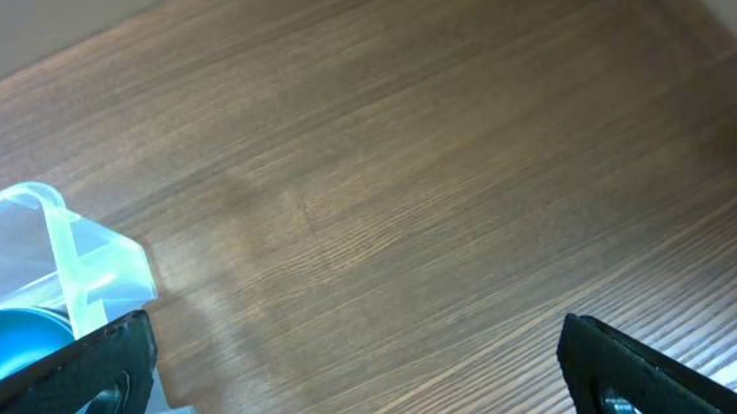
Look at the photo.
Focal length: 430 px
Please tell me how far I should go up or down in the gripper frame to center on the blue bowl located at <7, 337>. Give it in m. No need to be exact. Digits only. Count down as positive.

0.20

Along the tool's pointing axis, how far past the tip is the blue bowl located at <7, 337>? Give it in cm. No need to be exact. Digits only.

19

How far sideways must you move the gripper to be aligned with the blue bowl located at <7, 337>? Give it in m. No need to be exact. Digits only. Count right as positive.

-0.30

